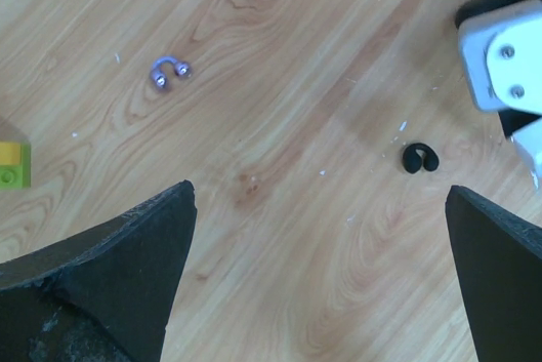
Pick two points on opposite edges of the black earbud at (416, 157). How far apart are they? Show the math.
Actual span ≈ 2.7 cm
Opposite edges: (401, 159), (436, 156)
Span in the image = √((436 - 401)² + (159 - 156)²) = 35 px
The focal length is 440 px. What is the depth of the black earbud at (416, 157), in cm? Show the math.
Distance = focal length · actual span / span in the image = 440 · 2.7 / 35 = 33.9 cm
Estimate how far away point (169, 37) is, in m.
0.33
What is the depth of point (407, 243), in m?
0.33
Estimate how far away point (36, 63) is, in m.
0.32
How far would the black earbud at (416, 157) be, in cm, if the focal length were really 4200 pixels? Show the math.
Distance = focal length · actual span / span in the image = 4200 · 2.7 / 35 = 324.0 cm
